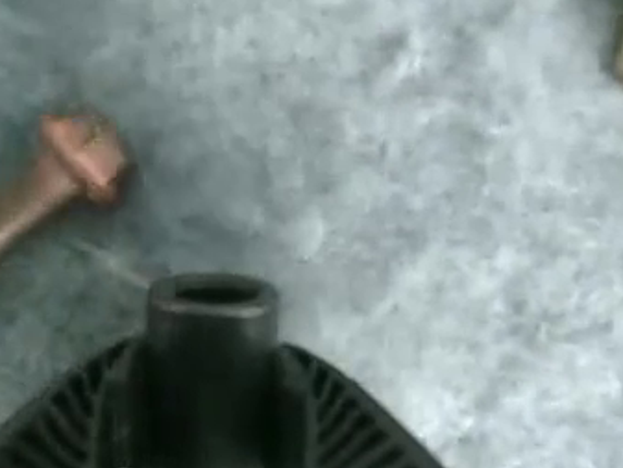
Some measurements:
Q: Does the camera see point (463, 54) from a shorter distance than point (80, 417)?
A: no
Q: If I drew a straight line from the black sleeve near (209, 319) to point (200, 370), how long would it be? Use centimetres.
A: 0.7 cm
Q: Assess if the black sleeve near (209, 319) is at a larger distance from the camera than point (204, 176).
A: no
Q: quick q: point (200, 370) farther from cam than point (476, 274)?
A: no
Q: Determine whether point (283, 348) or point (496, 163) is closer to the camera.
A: point (283, 348)
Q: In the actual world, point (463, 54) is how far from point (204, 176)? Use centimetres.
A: 5.4 cm
